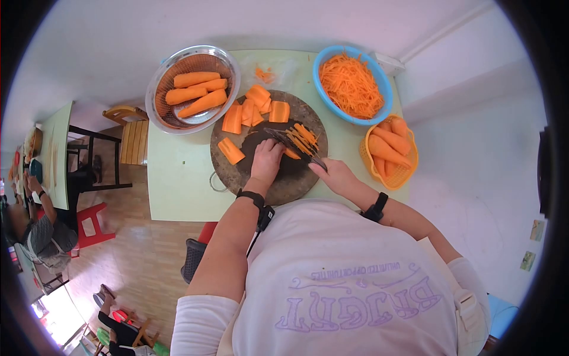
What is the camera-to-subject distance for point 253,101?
0.493m

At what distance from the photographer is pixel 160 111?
0.462 metres

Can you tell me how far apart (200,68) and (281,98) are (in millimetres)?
305

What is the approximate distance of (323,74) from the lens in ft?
1.639

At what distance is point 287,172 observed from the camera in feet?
1.704

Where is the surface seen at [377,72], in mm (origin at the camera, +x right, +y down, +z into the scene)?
(357, -345, 484)

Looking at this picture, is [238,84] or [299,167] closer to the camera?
[238,84]

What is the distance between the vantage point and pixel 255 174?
0.475m

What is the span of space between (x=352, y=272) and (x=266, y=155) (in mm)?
335

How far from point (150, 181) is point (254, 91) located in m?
0.442

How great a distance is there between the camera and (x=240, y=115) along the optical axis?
1.598 feet

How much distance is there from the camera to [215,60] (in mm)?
477

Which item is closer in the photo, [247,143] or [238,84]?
[238,84]

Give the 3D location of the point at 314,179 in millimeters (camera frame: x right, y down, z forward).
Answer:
(117, 22, 525)

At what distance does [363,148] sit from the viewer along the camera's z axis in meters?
0.528

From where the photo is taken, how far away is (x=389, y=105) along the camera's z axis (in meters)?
0.493

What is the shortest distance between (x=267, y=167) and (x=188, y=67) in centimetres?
44.2

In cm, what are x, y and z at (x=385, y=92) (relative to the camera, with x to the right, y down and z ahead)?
(38.1, -27.5, 49.3)

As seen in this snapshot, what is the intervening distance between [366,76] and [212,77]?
504mm

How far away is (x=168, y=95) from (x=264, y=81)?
1.028 ft
